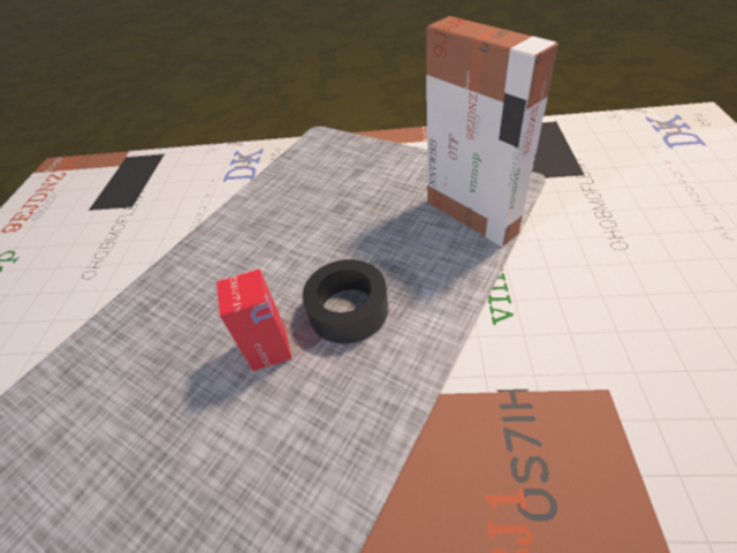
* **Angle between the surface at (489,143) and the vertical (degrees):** 0°
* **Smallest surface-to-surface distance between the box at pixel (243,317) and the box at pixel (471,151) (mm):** 140 mm
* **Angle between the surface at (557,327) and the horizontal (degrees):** 0°
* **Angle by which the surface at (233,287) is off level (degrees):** 0°
